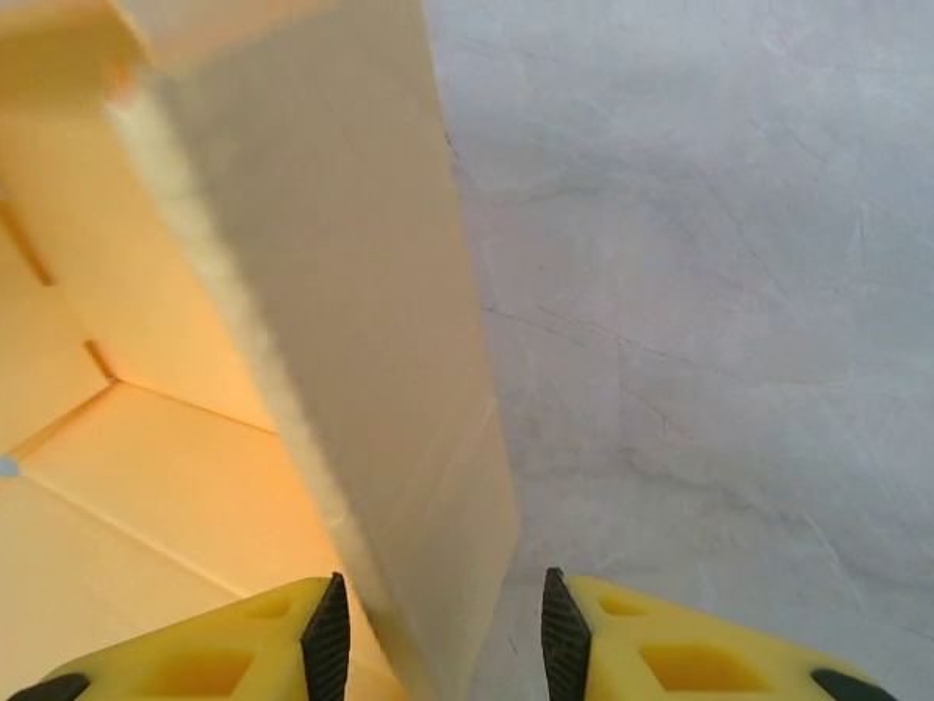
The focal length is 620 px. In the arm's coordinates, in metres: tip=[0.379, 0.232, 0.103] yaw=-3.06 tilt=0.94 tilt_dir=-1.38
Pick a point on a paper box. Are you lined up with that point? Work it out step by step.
Paper box: pixel (334, 282)
Going straight down, the gripper lands at: (459, 620)
Gap right in the image ≈ -0.006 m
Gap up in the image ≈ 0.031 m
Image right, in the arm's axes = (cos(yaw), sin(yaw)) = (cos(-3.06), sin(-3.06)) = (-0.997, -0.082)
Image up, in the arm's axes = (-sin(yaw), cos(yaw)) = (0.082, -0.997)
Move = gap right · image right + gap up · image up = -0.006 · (-0.997, -0.082) + 0.031 · (0.082, -0.997) = (0.009, -0.030) m
Target = tip + move = (0.379, 0.232) + (0.009, -0.030) = (0.388, 0.202) m
Length of the move = √(0.009² + (-0.030)²) = 0.031 m
Lined up (within 0.02 m)? 0.031 ≥ 0.02, so no
